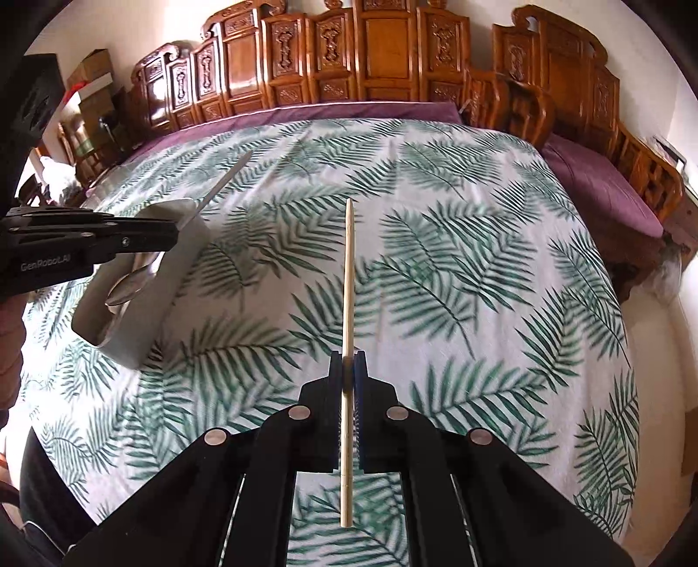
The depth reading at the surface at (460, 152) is 388 millimeters.
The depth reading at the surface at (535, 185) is 329 millimeters.
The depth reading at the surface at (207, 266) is 279 millimeters.
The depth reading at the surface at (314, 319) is 229 millimeters.
